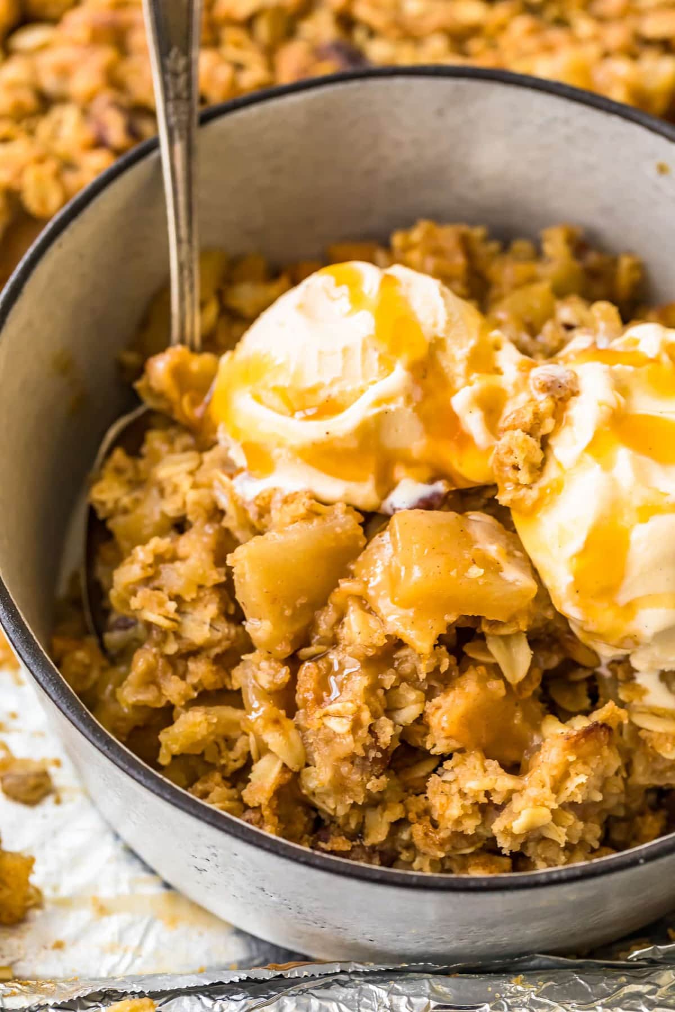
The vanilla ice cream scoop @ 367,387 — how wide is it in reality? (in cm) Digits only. 5.3
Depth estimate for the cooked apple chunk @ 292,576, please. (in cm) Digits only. 26.3
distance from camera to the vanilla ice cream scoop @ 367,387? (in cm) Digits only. 27.2
